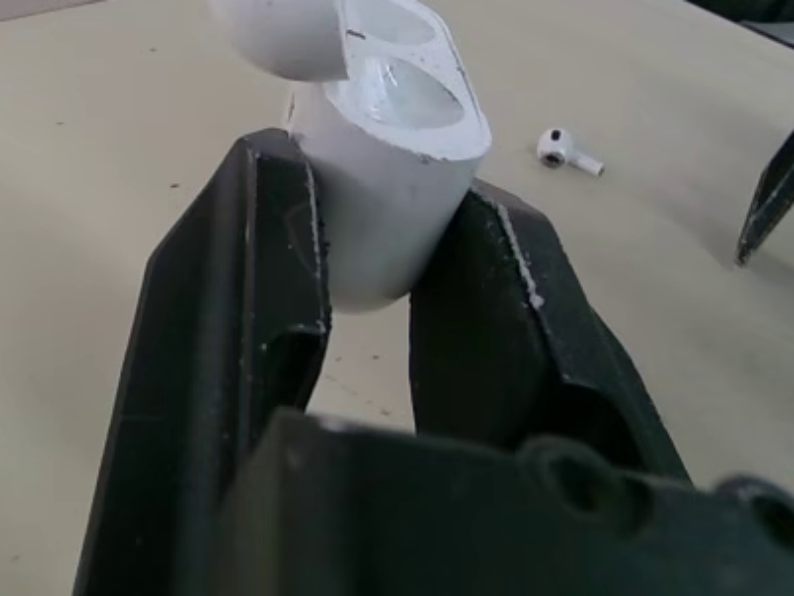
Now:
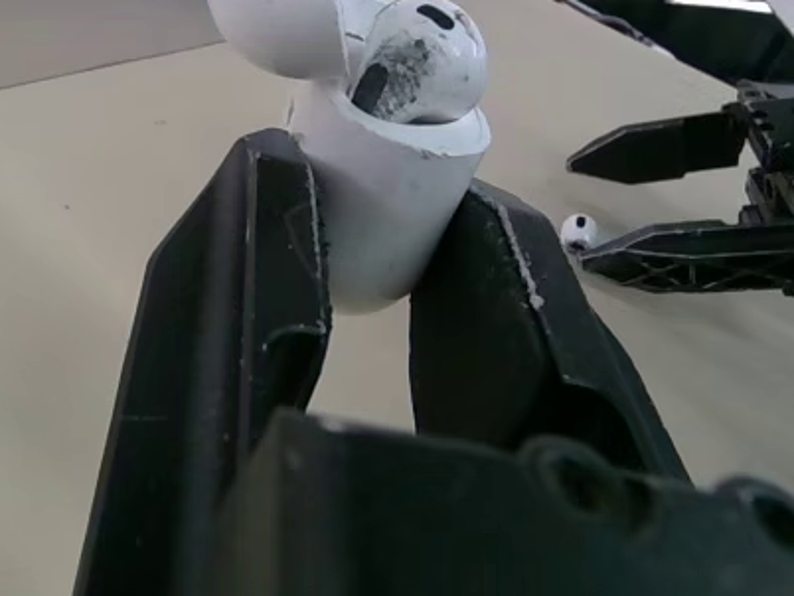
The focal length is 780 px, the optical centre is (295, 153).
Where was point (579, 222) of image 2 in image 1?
[556, 134]
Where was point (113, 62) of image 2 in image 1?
out of view
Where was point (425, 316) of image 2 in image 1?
on the gripper
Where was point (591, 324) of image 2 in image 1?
on the gripper
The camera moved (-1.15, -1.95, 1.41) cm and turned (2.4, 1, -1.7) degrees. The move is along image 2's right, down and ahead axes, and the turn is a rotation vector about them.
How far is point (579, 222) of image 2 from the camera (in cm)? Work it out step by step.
In image 1: (556, 134)
Lens distortion: small
Without the rotation = (556, 134) rotated by (-2.4, -1, 1.7) degrees = (541, 174)
Parallax in y = 174 − 222 = -48 px
Pixels from centre = 174 − 153 = 21 px
Depth = (focal length × move down − pixels from centre × move ahead) ÷ parallax = (780 × (-1.95) − 21 × 1.41) ÷ (-48) = (-1521 − 29.61) ÷ (-48) = -1550.61 ÷ (-48) = 32.3 cm
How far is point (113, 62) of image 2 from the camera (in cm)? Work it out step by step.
In image 1: out of view, so can't triangulate
Estimated depth ≈ 35.5 cm
